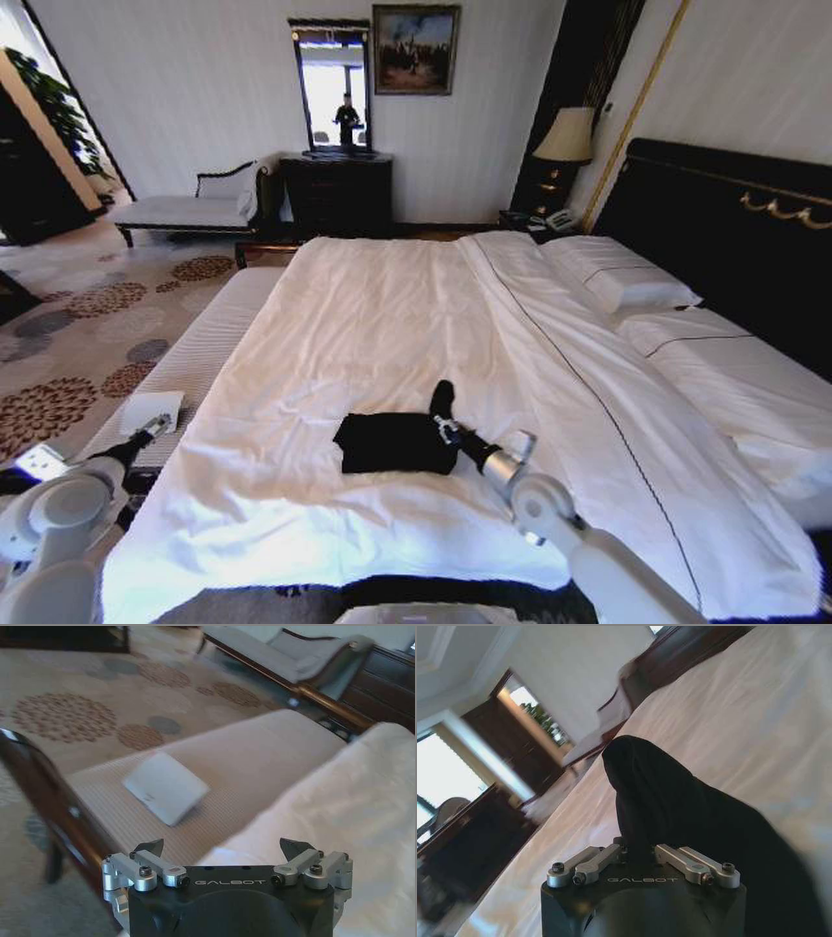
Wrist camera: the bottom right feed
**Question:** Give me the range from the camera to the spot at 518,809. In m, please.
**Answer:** Around 3.394 m.

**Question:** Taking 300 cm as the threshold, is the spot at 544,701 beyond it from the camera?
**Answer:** Yep.

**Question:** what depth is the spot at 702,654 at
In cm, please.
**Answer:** Around 265.7 cm.

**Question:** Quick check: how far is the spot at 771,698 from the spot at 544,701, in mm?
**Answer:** Around 4302 mm.

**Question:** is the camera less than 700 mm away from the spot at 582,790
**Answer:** Nope.

